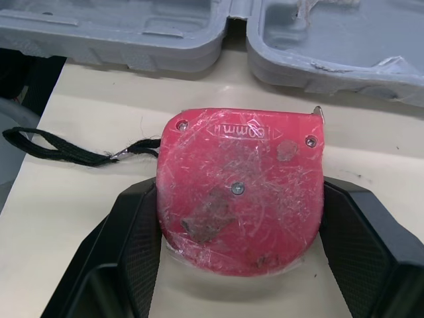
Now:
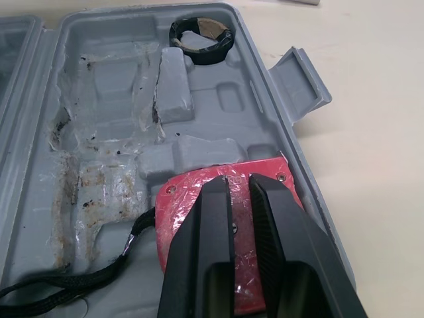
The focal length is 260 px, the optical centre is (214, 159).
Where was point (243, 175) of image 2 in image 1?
moved
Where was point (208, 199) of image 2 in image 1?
on the gripper
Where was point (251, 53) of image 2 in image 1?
out of view
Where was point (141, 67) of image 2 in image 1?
out of view
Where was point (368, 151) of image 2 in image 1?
out of view
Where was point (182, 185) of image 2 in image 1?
moved
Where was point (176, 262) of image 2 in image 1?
on the gripper
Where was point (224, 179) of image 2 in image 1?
on the gripper
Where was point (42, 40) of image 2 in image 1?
out of view
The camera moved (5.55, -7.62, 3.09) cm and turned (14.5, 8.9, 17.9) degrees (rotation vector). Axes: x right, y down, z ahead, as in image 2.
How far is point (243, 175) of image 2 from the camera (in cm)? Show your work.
In image 1: it moved, so can't triangulate
Depth by eye ≈ 10.5 cm
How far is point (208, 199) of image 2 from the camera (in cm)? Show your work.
In image 1: it moves with the camera, so can't triangulate
Depth by eye ≈ 7.9 cm
